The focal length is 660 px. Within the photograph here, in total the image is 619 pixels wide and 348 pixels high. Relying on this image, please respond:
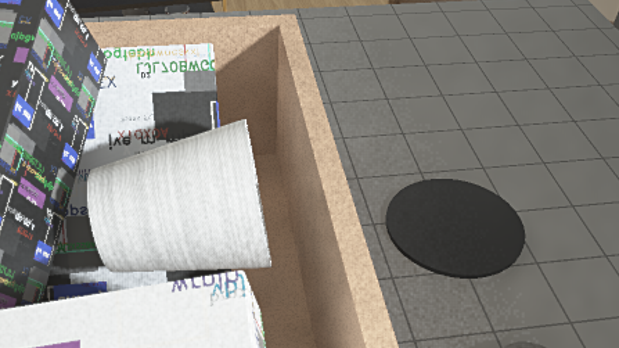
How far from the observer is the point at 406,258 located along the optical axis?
1.567ft

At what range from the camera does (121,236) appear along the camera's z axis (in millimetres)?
317

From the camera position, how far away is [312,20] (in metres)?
0.75

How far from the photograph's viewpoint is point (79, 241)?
1.206 ft

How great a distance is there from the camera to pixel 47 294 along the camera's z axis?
1.185ft

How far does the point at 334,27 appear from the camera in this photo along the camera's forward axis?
737 mm

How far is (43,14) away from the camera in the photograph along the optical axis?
12.13 inches

